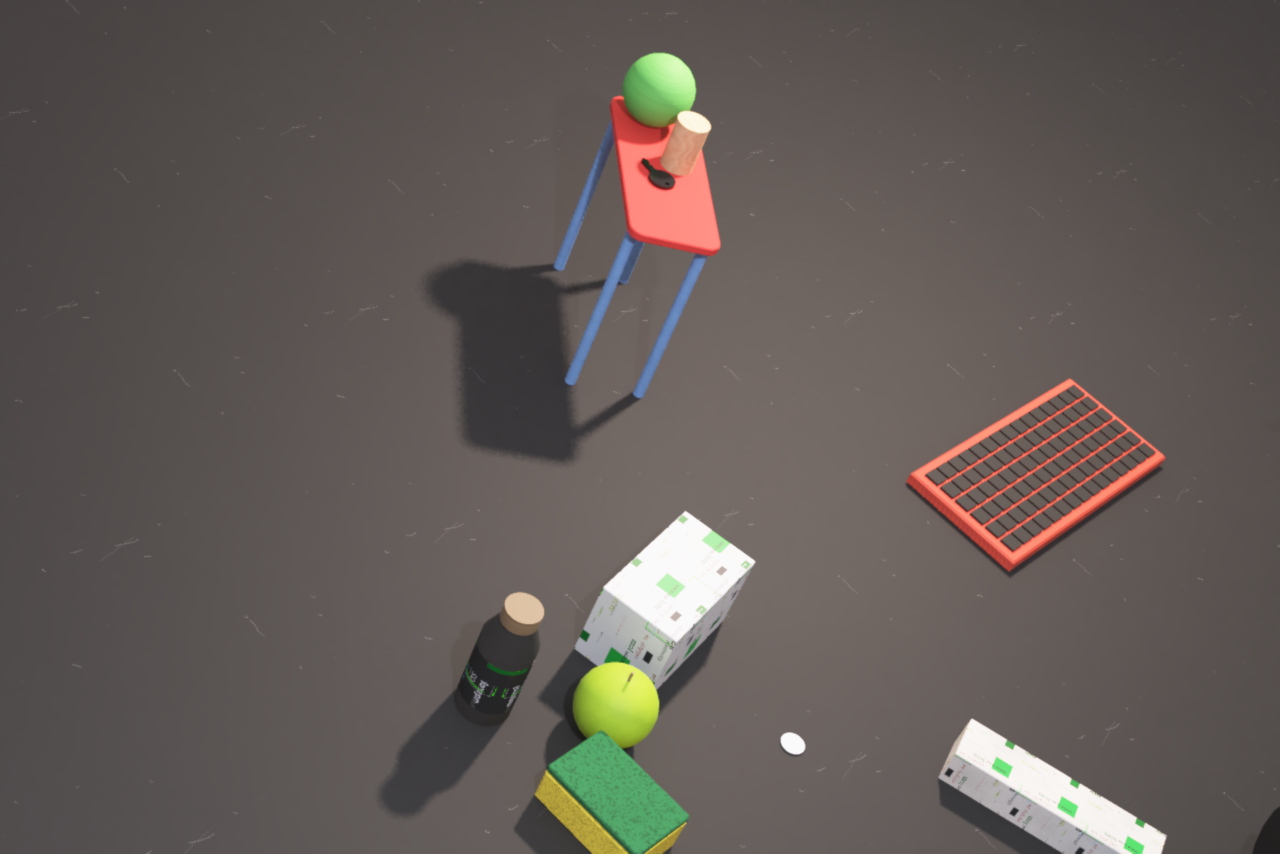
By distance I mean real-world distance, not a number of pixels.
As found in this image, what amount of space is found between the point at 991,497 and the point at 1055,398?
203 millimetres

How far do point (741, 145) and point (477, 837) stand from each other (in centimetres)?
103.6

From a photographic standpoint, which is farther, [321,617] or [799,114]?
[799,114]

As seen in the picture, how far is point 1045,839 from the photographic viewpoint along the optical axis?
1.58 metres

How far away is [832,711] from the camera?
1.61 metres

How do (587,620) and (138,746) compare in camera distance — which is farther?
(587,620)

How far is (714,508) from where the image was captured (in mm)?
1746

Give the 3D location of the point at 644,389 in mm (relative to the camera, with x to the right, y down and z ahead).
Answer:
(4, -35, 1817)

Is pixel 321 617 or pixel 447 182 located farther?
pixel 447 182

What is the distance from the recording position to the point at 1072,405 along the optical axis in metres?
2.02

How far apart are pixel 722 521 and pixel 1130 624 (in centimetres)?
40.6

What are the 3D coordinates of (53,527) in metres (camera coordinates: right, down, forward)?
(-0.444, 0.076, 1.480)

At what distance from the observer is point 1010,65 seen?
2577mm

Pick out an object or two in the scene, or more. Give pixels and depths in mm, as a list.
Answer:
- box [665,601]: 1531 mm
- ball [658,89]: 1752 mm

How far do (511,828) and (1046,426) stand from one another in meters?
0.81

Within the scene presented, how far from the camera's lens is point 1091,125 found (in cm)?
252.9

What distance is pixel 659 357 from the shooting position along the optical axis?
70.52 inches

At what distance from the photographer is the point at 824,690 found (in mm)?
1628
